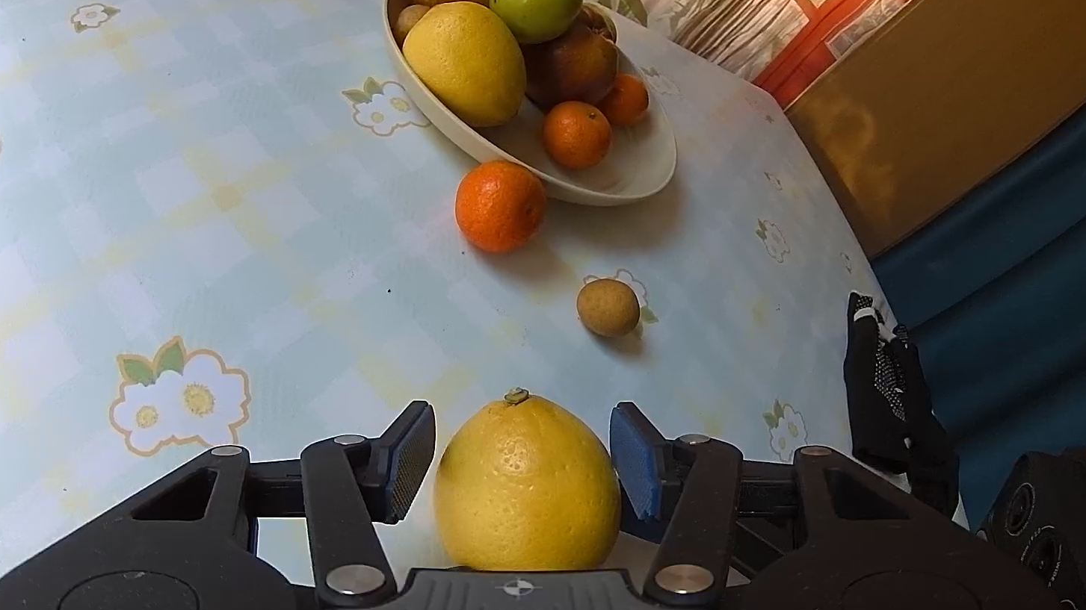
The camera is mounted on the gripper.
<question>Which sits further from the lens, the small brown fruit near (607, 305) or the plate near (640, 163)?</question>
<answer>the plate</answer>
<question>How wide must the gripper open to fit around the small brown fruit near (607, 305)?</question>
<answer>around 2.7cm</answer>
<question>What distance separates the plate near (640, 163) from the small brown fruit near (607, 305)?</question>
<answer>around 12.7cm</answer>
